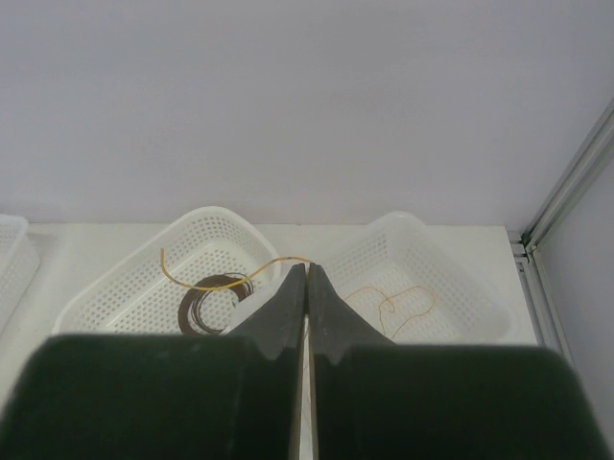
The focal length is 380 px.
Answer this for the image: the spot at pixel [511, 46] closer to the camera than the spot at pixel [542, 288]? Reply YES or NO.
YES
how far the spot at pixel [436, 334] from the spot at pixel [35, 59]
(in centimeters) Leave out the unit.
71.4
What is the distance between the camera and the spot at pixel [436, 334], in centimeters? Leave out the unit.
60.4
